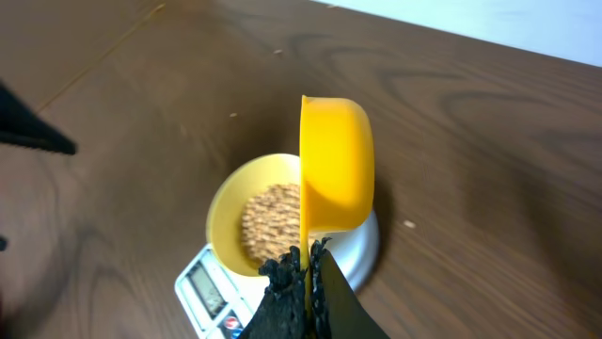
Could you check which is nearer to the camera, pixel x=30, y=205 or pixel x=512, y=307? Pixel x=512, y=307
What's the camera-distance offset of pixel x=38, y=240 beyond pixel x=456, y=163? 0.184m
Tell me the distance between the camera and pixel x=475, y=196. 0.295m
how far is pixel x=503, y=241 from pixel x=475, y=196 in real life 0.048m
distance camera pixel x=592, y=183 0.267m
Pixel x=503, y=241 closer than 0.1m to the lens? True or false? False
